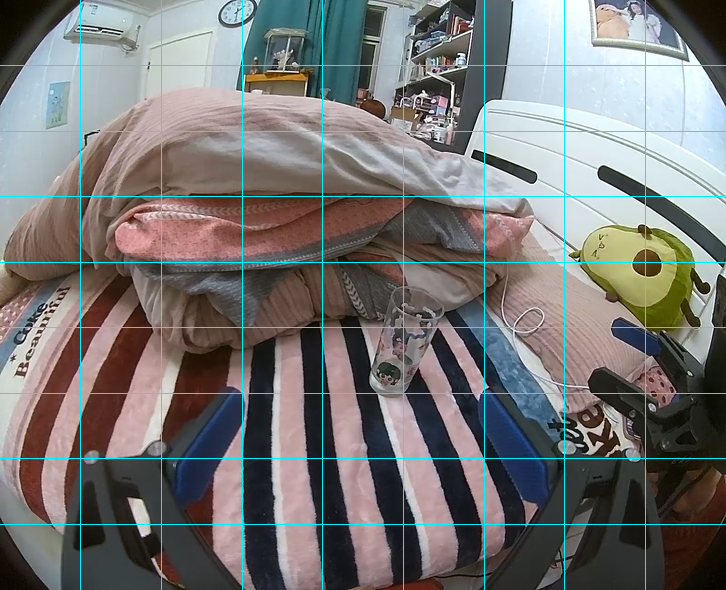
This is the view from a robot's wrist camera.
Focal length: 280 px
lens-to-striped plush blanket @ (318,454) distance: 27.1 cm
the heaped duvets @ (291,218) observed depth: 36.3 cm
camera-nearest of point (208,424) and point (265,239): point (208,424)
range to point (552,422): 32.0 cm
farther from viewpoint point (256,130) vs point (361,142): point (361,142)
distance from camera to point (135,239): 25.3 cm
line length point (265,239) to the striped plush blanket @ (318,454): 27.6 cm
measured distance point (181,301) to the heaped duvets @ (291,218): 18.4 cm
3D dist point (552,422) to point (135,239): 62.9 cm
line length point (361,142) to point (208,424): 37.7 cm
